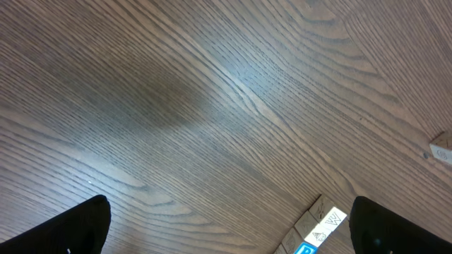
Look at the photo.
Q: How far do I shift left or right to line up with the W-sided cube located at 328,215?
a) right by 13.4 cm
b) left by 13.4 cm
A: a
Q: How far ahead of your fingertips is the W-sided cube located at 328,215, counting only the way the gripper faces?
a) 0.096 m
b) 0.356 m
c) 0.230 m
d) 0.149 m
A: d
